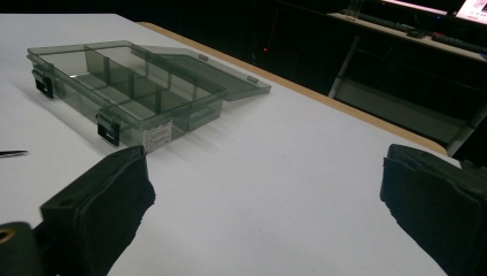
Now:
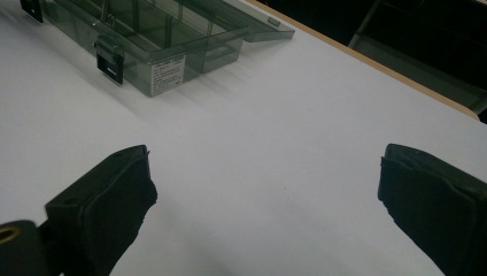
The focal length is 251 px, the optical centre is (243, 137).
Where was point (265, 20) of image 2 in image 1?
[245, 78]
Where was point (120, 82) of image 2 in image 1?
[116, 144]
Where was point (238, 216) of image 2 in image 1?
[218, 257]
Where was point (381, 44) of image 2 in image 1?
[362, 85]
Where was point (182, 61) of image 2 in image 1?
[169, 124]
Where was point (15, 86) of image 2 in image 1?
[28, 155]
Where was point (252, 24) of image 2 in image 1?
[233, 83]
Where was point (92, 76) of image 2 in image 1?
[92, 140]
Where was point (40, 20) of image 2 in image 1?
[51, 96]
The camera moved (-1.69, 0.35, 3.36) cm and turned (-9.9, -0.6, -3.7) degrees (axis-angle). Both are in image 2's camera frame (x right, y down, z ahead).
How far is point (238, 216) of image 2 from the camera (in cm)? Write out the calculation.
Match in image 1: (218, 257)
Lens distortion: small
Without the rotation = (218, 257) rotated by (9.9, 0.6, 3.7) degrees = (216, 206)
Disparity in x = 216 - 238 = -22 px
Pixels from centre = 216 - 243 = -27 px
Depth = (focal length × move right - pixels from centre × move ahead) / disparity = (251 × (-1.69) - (-27) × 3.36) / (-22) = (-424.19 - (-90.72)) / (-22) = -333.47 / (-22) = 15.2 cm
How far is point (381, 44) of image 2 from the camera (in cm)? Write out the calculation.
Match in image 1: (362, 85)
Lens distortion: small
Without the rotation = (362, 85) rotated by (9.9, 0.6, 3.7) degrees = (376, 46)
Disparity in x = 376 - 381 = -5 px, too small to triangulate
Depth ≈ 150.3 cm
